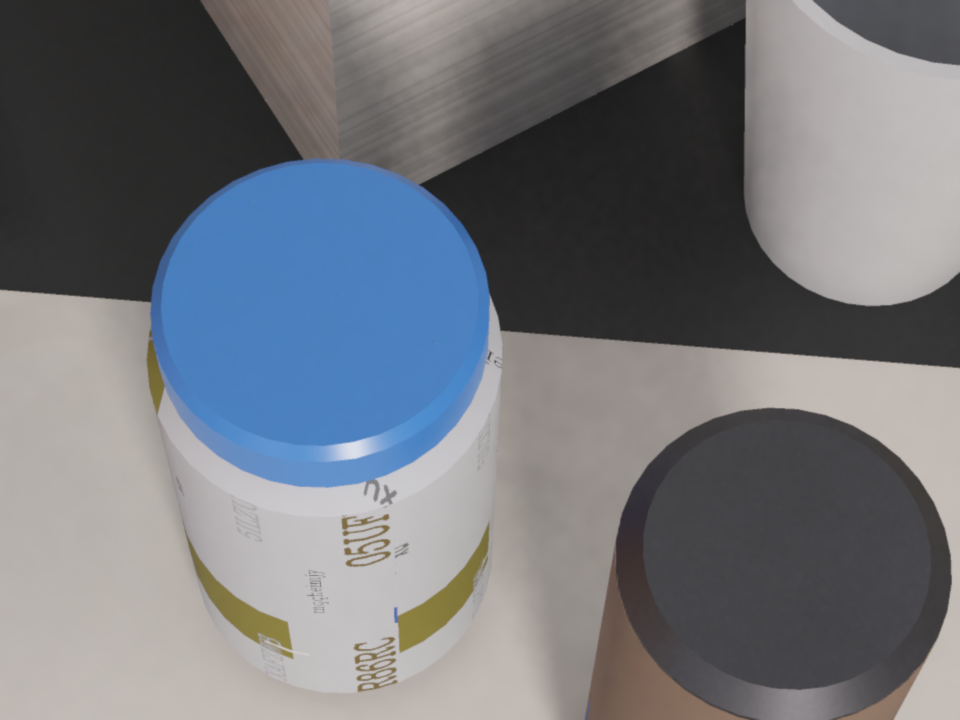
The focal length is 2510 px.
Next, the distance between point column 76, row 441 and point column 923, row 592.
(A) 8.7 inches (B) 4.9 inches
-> A
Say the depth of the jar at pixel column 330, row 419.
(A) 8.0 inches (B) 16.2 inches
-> B
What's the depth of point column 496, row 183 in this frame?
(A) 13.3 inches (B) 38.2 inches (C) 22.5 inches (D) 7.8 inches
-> C
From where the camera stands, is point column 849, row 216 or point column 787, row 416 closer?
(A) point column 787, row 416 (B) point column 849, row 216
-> A
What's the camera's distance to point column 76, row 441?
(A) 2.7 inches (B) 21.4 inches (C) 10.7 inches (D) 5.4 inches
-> B
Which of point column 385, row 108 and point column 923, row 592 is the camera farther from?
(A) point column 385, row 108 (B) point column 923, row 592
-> A
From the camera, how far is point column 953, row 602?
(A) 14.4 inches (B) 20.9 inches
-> B
